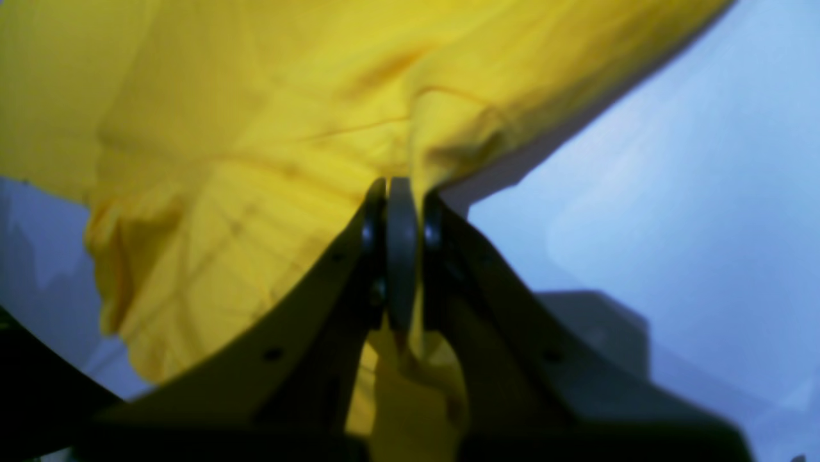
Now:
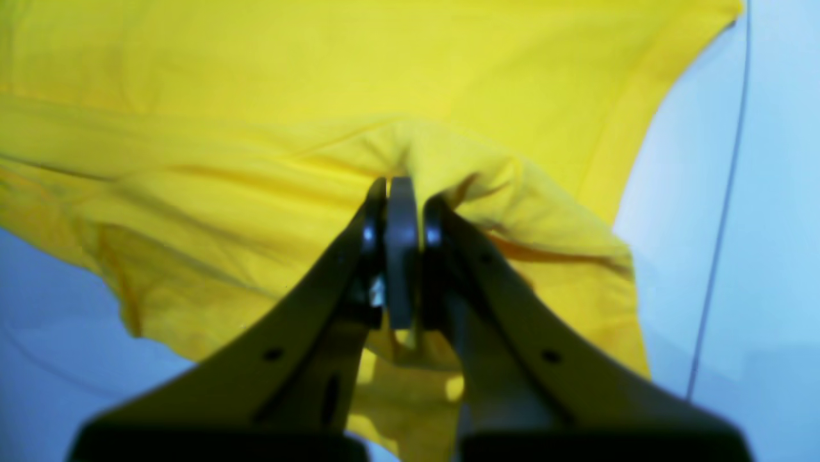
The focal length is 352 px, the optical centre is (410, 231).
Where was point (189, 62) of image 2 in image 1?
out of view
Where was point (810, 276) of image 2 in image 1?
out of view
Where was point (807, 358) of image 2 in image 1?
out of view
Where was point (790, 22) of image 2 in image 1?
out of view
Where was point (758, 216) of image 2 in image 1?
out of view
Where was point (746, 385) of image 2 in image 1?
out of view
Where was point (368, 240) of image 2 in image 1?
on the gripper
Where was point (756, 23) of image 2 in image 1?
out of view
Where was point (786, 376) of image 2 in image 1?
out of view
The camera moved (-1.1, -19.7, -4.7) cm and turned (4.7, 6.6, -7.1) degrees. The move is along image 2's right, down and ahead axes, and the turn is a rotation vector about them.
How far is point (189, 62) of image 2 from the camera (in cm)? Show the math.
Match in image 1: out of view, so can't triangulate
Depth by eye ≈ 18.9 cm
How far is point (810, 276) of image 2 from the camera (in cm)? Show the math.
Match in image 1: out of view, so can't triangulate
Depth by eye ≈ 13.4 cm
